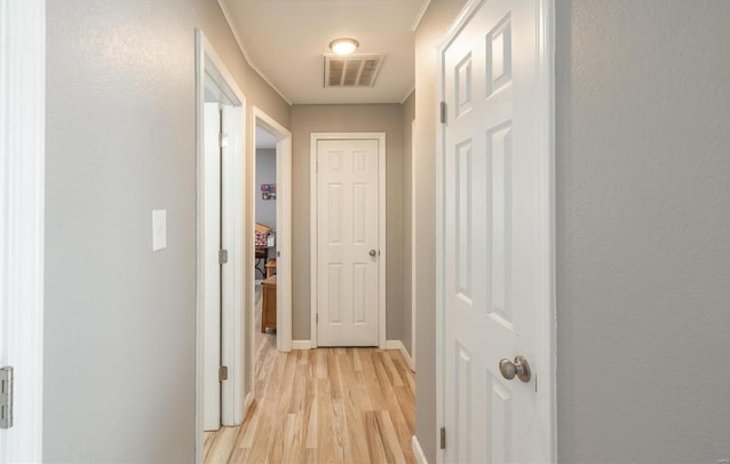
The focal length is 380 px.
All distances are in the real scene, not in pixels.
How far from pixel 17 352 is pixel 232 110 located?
201 centimetres

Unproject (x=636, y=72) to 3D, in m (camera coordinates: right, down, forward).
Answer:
(0.46, -0.27, 0.65)

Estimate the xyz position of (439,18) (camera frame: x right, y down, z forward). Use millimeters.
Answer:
(337, -957, 1727)

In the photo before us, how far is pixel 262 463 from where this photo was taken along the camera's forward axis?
200 cm

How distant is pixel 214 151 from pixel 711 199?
232 centimetres

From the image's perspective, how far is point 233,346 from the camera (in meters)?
2.35

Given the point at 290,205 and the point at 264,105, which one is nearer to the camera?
the point at 264,105

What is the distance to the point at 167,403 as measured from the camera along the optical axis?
1.34 meters

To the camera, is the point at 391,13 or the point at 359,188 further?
the point at 359,188

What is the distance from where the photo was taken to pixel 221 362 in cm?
234

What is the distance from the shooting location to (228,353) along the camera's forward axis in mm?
2347

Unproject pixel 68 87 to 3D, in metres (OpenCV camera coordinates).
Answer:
(-0.59, -0.29, 0.77)

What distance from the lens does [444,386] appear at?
1.63m

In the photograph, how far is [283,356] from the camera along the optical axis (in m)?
3.53

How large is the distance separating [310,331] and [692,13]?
359 centimetres

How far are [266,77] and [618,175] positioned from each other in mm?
2810

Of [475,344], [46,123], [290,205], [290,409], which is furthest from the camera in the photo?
[290,205]

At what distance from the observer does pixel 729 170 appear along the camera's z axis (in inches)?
20.0

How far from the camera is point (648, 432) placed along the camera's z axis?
0.64 m

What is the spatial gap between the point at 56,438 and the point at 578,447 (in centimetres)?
105

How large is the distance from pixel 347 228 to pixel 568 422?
300 cm

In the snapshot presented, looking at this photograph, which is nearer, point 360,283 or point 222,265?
point 222,265

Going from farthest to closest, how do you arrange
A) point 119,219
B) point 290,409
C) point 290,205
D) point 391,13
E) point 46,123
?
1. point 290,205
2. point 290,409
3. point 391,13
4. point 119,219
5. point 46,123
